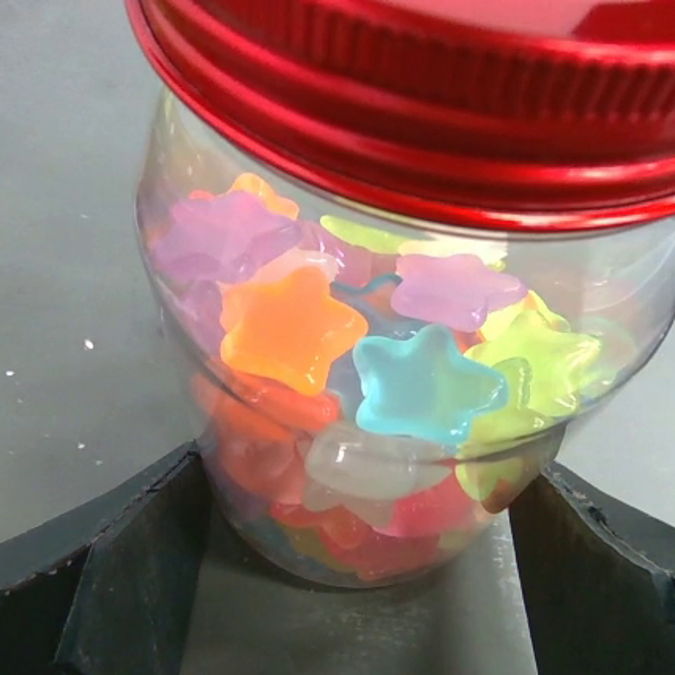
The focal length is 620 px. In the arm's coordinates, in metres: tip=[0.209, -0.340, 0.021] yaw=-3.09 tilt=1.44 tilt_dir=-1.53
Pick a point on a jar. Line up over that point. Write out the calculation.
Jar: at (379, 327)
Spot straight below the gripper: (352, 477)
Offset right in the image: about -0.005 m, ignoring height (the point only appears right of the landing spot because of the viewpoint)
Offset up in the image: about -0.015 m, ignoring height (the point only appears above the landing spot because of the viewpoint)
Image right, in the arm's axes = (cos(yaw), sin(yaw)) = (cos(-3.09), sin(-3.09)) = (-0.999, -0.052)
Image up, in the arm's axes = (-sin(yaw), cos(yaw)) = (0.052, -0.999)
Move = offset right * image right + offset up * image up = -0.005 * (-0.999, -0.052) + (-0.015) * (0.052, -0.999) = (0.004, 0.015) m
Goal = tip + move = (0.209, -0.340) + (0.004, 0.015) = (0.213, -0.325) m
Length of the move = sqrt(0.004^2 + 0.015^2) = 0.016 m
Lined up before the move (within 0.02 m)? 0.016 < 0.02, so yes
